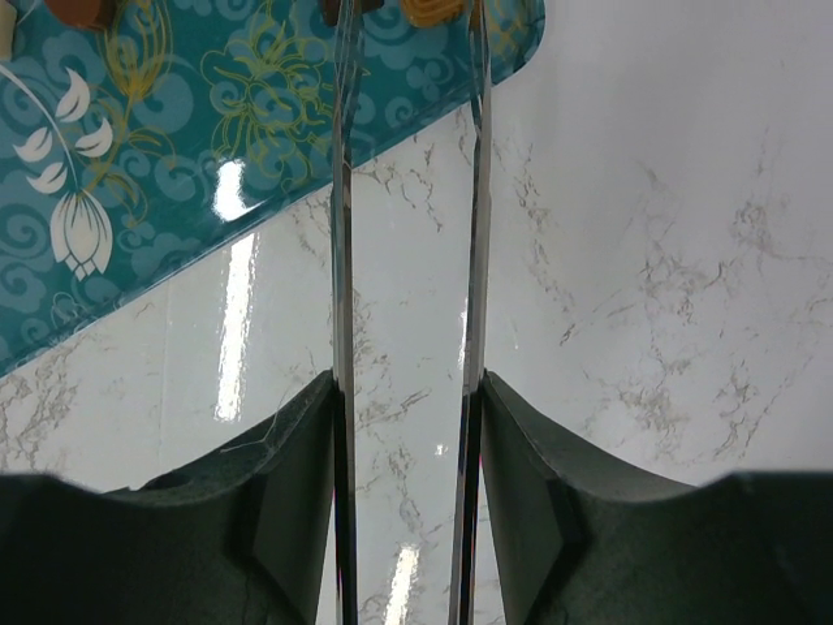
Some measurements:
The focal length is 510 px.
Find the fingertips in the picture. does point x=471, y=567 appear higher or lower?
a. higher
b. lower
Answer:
b
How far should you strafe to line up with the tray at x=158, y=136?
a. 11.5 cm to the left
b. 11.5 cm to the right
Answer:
a
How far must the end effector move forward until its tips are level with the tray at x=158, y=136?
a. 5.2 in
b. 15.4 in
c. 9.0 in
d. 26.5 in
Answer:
a
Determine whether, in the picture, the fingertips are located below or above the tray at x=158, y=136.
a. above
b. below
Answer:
b
